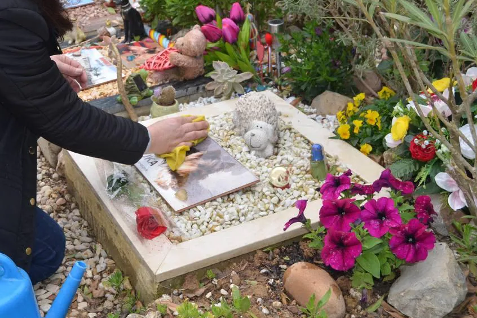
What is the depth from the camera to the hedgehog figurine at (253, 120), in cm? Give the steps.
Edges: (255, 91), (256, 156)
Actual size across the view ~ 27.1 cm
Size in pixels = sqrt((256 - 255)**2 + (156 - 91)**2) = 65 px
Focal length ~ 640 px
Depth = focal length * actual size / size in pixels = 640 * 27.1 / 65 = 266.8 cm
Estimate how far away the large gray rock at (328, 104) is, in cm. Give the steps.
Edges: (311, 101), (350, 101)
Actual size across the view ~ 18.9 cm
Size in pixels = 350 - 311 = 39 px
Depth = focal length * actual size / size in pixels = 640 * 18.9 / 39 = 310.2 cm
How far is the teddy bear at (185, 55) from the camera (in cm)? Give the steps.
Edges: (196, 24), (191, 79)
Actual size across the view ~ 29.9 cm
Size in pixels = sqrt((196 - 191)**2 + (79 - 24)**2) = 55 px
Depth = focal length * actual size / size in pixels = 640 * 29.9 / 55 = 347.9 cm
